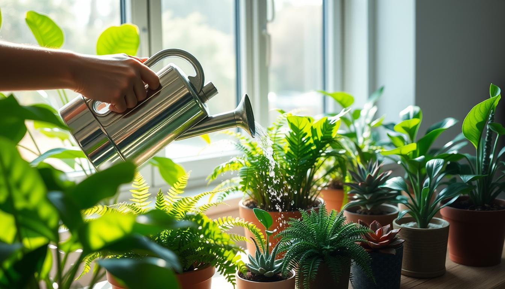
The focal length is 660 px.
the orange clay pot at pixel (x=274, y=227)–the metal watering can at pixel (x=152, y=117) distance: 32 cm
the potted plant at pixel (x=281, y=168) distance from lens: 115 cm
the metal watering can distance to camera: 88 cm
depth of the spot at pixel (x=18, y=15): 131 cm
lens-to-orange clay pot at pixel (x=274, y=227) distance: 109 cm
